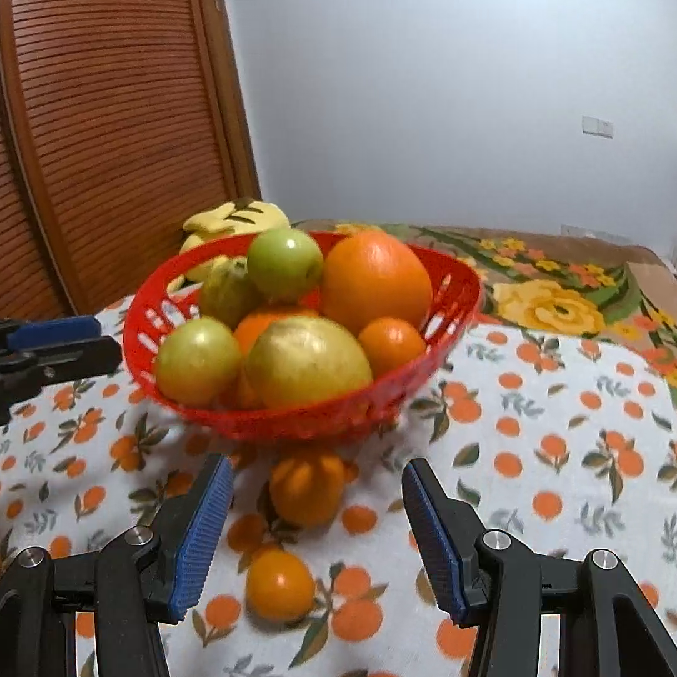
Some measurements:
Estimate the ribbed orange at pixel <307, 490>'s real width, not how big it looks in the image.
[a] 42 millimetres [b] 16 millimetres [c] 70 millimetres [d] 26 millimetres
[a] 42 millimetres
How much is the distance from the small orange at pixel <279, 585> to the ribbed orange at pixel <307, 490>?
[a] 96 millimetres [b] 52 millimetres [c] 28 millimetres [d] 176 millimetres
[b] 52 millimetres
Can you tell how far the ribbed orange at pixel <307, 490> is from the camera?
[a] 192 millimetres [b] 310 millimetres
[a] 192 millimetres
